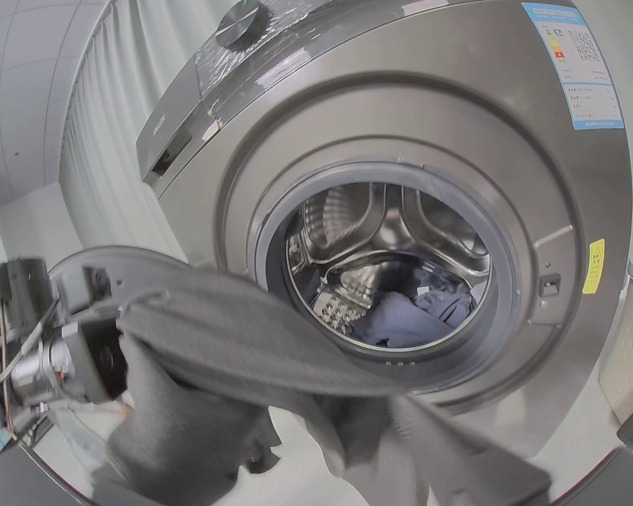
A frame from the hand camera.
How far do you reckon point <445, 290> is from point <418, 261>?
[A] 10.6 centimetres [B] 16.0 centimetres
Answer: [A]
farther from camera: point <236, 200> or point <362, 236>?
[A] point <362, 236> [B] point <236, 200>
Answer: [A]
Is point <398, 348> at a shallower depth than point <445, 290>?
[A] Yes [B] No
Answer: [A]
